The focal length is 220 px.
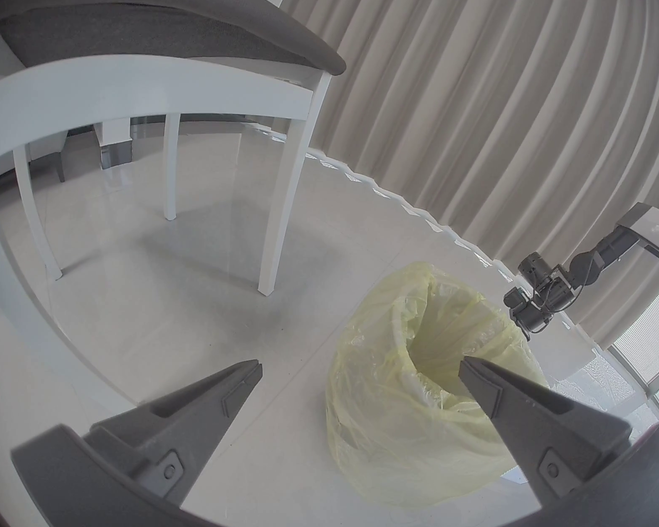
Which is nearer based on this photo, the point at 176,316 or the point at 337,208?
the point at 176,316

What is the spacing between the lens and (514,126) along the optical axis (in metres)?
0.741

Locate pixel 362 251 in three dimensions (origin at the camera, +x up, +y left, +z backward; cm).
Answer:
(3.9, -10.7, -70.8)

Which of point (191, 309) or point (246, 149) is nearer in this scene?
point (191, 309)

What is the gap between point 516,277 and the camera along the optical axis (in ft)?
3.323

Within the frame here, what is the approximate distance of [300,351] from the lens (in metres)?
0.394

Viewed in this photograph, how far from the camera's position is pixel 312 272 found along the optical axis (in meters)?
0.563

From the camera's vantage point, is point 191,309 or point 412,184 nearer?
point 191,309

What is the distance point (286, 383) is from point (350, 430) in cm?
18.4

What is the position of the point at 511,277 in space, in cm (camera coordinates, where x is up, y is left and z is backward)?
(-9.0, -103.1, -99.0)

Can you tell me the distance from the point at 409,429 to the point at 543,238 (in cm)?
129.3

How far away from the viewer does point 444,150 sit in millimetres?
986

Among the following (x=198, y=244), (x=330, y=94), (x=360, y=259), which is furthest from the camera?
(x=330, y=94)

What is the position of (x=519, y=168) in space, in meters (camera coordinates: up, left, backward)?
(0.487, -0.963, -0.797)

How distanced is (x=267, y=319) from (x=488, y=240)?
50.09 inches

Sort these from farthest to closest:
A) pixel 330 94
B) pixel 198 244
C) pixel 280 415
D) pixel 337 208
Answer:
pixel 330 94, pixel 337 208, pixel 198 244, pixel 280 415

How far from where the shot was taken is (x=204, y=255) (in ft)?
1.586

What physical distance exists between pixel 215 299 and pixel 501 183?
1.306 meters

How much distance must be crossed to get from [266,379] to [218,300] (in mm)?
183

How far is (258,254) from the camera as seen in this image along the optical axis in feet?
1.808

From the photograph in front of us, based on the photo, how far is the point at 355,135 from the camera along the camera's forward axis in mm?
1296

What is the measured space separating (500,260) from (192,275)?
4.762 ft

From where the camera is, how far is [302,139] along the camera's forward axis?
27.4cm
